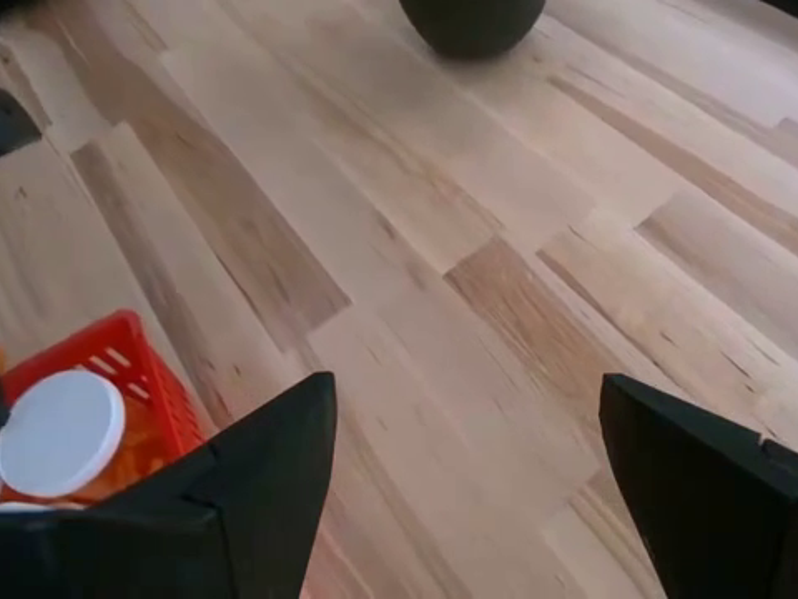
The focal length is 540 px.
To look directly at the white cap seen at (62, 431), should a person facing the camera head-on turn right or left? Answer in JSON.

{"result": "right"}

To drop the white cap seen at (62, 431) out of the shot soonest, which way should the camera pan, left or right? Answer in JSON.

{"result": "right"}

